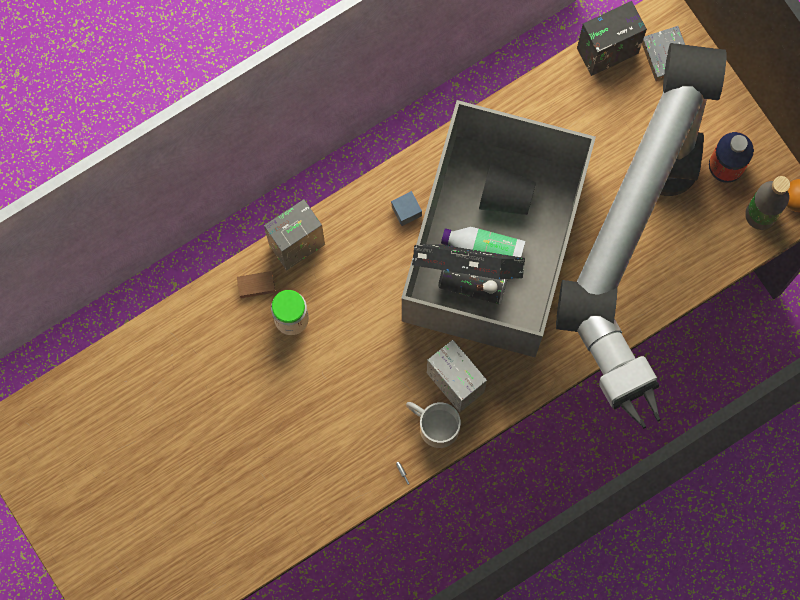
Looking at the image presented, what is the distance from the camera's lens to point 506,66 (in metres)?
5.008

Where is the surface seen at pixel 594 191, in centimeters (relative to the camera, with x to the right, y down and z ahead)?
(36.9, -20.6, 417.0)

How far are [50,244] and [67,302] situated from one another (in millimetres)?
470

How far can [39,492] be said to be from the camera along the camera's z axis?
405.9cm

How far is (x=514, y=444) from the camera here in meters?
4.837

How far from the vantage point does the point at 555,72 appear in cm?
421.6

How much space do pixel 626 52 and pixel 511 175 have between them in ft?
1.093

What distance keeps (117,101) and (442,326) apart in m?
1.282

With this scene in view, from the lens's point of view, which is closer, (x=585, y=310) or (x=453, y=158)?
(x=585, y=310)

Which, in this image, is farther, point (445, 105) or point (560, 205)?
point (445, 105)

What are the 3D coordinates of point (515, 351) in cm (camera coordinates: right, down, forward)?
(21.6, 9.6, 410.2)

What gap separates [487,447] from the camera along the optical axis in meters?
4.836

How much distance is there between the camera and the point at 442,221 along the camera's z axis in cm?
415.6

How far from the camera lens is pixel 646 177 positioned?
12.674 feet

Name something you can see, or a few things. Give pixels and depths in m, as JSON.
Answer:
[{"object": "jar", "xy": [289, 312], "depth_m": 3.997}, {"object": "mug", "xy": [437, 423], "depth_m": 4.079}]

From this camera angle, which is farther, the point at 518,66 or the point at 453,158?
the point at 518,66

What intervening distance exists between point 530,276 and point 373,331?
1.029 ft

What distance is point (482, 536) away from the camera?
15.739 feet
